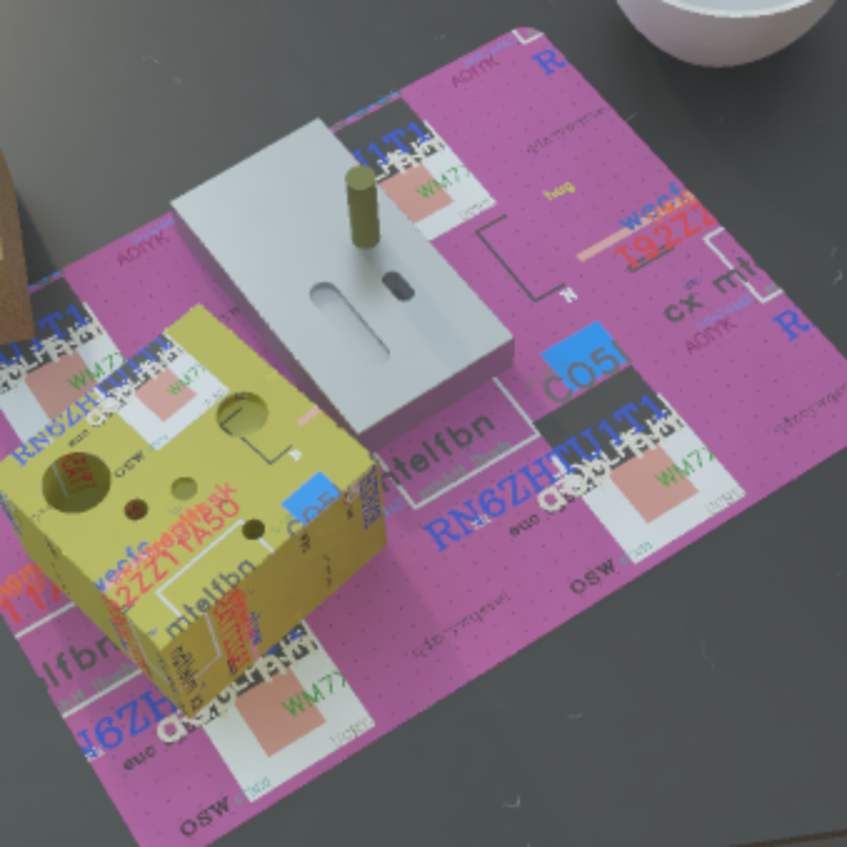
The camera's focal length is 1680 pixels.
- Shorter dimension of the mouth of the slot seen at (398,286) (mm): 9
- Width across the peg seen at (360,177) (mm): 13
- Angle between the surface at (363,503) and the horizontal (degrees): 90
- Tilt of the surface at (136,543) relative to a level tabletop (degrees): 0
